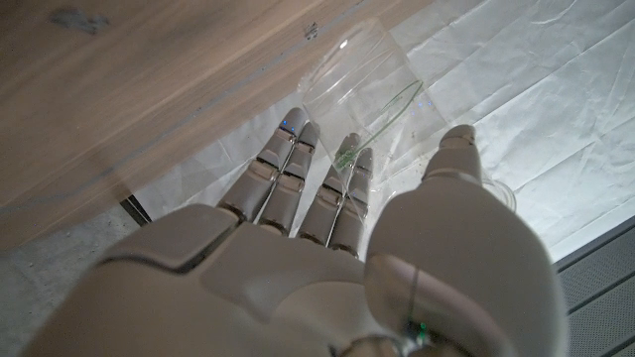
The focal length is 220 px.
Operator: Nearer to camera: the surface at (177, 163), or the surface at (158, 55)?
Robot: the surface at (158, 55)
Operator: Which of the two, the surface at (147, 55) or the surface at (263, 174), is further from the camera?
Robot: the surface at (147, 55)
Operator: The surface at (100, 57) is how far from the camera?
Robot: 0.145 meters
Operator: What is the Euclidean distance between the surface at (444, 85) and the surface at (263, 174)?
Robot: 0.650 meters
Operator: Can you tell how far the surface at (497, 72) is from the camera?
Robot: 0.598 meters
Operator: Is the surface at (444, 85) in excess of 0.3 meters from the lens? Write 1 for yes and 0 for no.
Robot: 1
